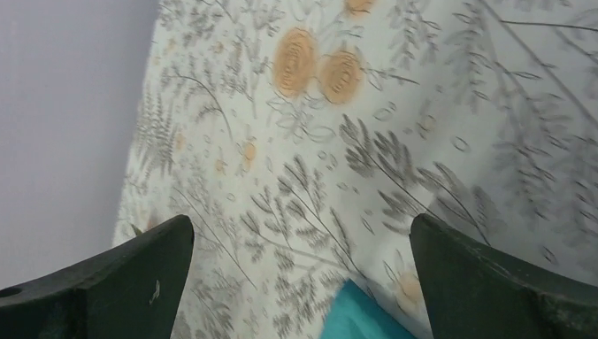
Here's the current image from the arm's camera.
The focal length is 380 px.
What is the distance between the camera and the surface at (322, 7) (m)?
Answer: 0.204 meters.
What is the distance between the camera and the surface at (466, 53) (m)?
Answer: 0.142 meters.
What is the distance between the camera and the surface at (310, 276) (m)?
Answer: 0.204 meters.
What is the distance between the camera and the surface at (233, 55) (m)?
Answer: 0.274 meters.
What is the distance between the camera and the surface at (452, 117) (m)?
Answer: 0.145 meters.
What is the distance between the camera and the surface at (466, 278) (m)?
Answer: 0.097 meters.
Please report the distance between the lens and the surface at (336, 77). (in m)
Answer: 0.194 meters.
